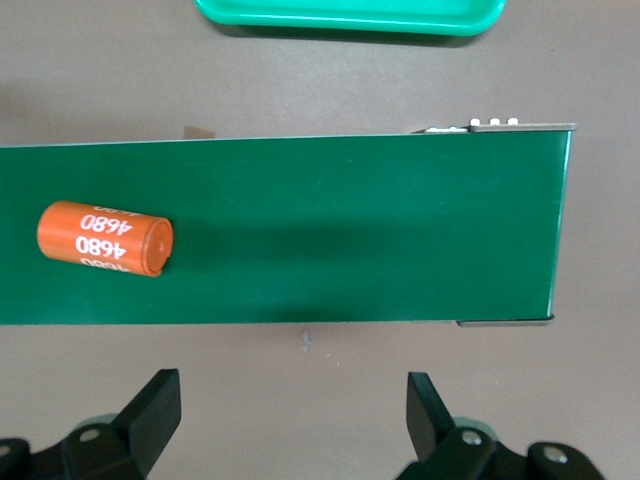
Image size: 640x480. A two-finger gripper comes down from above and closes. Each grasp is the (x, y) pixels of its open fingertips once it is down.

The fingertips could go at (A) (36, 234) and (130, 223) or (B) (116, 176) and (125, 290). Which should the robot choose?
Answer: B

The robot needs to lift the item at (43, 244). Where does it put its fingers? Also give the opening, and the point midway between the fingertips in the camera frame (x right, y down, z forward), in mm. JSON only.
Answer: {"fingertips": [[111, 273], [116, 193]], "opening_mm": 64, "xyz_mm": [-160, -5, 296]}

